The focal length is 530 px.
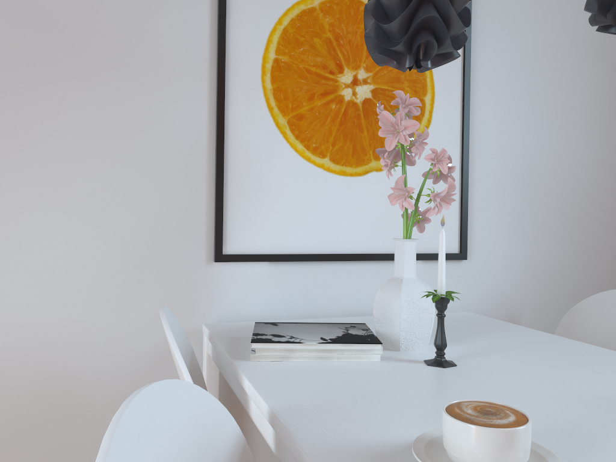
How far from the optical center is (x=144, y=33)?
1.39m

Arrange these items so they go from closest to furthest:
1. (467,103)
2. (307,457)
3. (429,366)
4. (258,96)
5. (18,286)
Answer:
1. (307,457)
2. (429,366)
3. (18,286)
4. (258,96)
5. (467,103)

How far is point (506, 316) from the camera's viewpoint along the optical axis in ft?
5.75

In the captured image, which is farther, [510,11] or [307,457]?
[510,11]

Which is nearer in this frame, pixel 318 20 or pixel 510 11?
pixel 318 20

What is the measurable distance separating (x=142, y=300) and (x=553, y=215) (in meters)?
1.36

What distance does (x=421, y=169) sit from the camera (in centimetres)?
163

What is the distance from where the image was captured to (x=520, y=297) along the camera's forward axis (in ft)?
5.80

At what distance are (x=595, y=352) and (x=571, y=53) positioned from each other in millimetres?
1130

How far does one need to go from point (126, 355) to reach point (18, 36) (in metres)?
0.84

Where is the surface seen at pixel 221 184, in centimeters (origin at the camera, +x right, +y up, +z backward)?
(-19, 11, -144)

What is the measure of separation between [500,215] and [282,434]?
1.27 meters

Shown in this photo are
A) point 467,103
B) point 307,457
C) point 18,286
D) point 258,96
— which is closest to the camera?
point 307,457

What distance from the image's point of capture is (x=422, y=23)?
81 cm

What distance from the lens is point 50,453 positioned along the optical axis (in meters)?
1.33

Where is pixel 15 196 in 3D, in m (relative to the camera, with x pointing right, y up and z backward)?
(-0.67, 0.07, -1.30)

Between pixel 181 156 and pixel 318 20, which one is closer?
pixel 181 156

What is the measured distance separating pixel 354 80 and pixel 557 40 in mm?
780

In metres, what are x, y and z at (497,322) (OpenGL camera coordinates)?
(0.58, -0.27, -1.50)

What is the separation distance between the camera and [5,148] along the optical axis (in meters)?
1.29

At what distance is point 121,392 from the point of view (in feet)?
4.54

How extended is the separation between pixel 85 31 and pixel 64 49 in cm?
7

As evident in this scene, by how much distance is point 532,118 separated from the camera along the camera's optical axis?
1.77 metres
